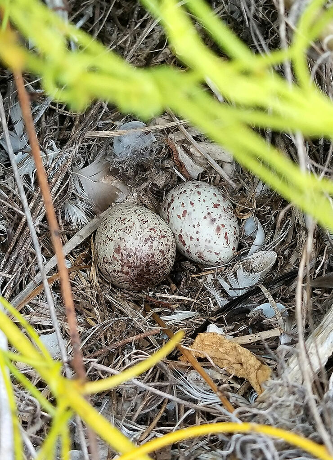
> What gripper opening do I need for the brown speckled egg at pixel column 201, row 222 in cm? Number only.
1.8
> Of the brown speckled egg at pixel column 201, row 222 and the thin stick at pixel column 53, row 227, which lies nearer to the camera?
thin stick
> Can you tell how far the white feather at pixel column 93, row 184 is from the camera in cm? Number only.
18.7
> Work out how far the thin stick at pixel column 53, row 227 is from the white feather at pixel column 93, row 184. Report lengths in cm. Number only.
6.6
